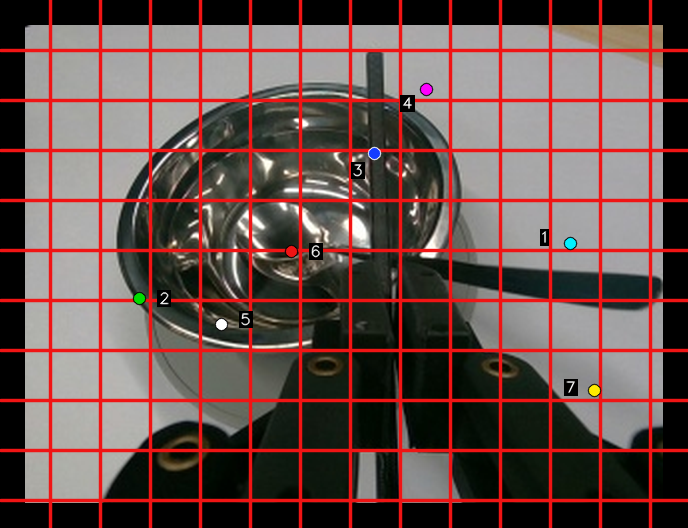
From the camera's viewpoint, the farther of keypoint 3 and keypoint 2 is keypoint 2.
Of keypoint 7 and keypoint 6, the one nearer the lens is keypoint 7.
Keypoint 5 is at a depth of fifteen centimetres.
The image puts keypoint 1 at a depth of twenty centimetres.
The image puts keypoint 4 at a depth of twenty-eight centimetres.
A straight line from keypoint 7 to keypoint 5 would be fourteen centimetres long.
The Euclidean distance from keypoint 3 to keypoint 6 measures nine centimetres.
